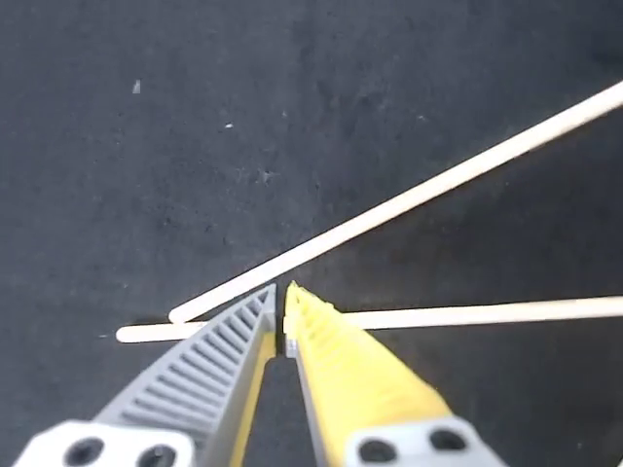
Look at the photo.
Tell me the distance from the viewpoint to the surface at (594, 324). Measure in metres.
Approximately 0.145m.
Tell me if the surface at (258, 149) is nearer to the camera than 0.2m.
Yes.
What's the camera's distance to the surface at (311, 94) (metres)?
Approximately 0.142m.
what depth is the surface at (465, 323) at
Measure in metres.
Approximately 0.150m.
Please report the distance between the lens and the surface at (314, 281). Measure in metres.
Approximately 0.154m.
